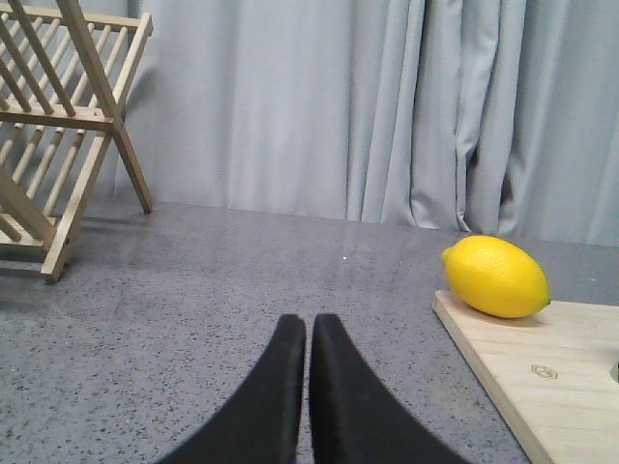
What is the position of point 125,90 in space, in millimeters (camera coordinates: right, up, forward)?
(-222, 147, 577)

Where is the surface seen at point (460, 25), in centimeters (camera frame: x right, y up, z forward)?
(22.2, 27.5, 70.8)

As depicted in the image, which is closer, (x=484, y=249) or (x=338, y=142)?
(x=484, y=249)

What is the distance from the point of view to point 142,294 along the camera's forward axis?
1.400 feet

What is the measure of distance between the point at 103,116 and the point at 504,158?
0.573 metres

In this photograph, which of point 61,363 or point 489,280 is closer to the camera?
point 61,363

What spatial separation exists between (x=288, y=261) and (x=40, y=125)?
0.304 metres

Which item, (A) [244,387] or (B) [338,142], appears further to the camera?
(B) [338,142]

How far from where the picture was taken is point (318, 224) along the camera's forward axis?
2.403ft

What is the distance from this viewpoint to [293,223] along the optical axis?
2.371 feet

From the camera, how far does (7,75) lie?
45.9cm

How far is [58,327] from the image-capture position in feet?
1.173

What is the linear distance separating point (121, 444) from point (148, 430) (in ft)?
0.051

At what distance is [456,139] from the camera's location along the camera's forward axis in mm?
737

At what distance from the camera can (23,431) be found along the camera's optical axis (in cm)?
25.0

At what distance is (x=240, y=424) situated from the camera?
2.76 inches

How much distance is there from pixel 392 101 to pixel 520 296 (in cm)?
42.2

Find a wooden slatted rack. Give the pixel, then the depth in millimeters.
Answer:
[57,145], 528 millimeters
